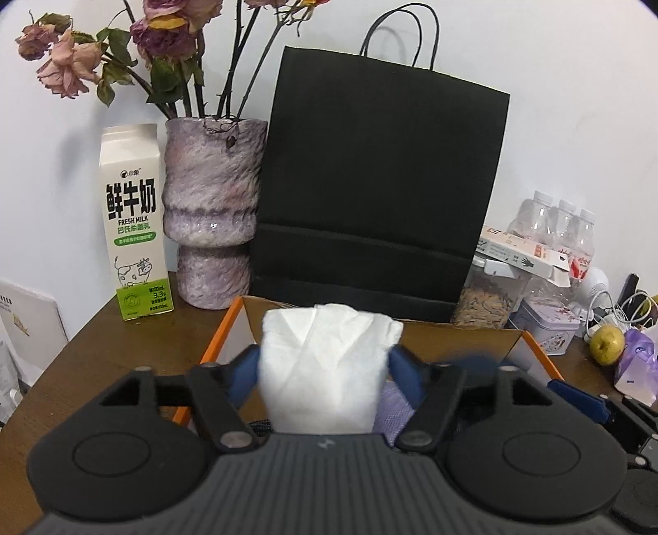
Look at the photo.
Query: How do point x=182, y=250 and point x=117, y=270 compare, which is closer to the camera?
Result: Point x=117, y=270
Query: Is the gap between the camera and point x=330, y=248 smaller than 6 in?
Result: No
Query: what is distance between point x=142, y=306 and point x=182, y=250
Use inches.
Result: 3.5 in
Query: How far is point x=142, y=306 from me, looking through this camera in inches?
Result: 13.3 in
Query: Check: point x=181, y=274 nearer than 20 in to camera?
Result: Yes
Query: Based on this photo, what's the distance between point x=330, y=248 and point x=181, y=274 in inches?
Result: 7.9 in
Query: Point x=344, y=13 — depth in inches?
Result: 12.3 in
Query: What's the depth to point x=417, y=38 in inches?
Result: 12.8 in
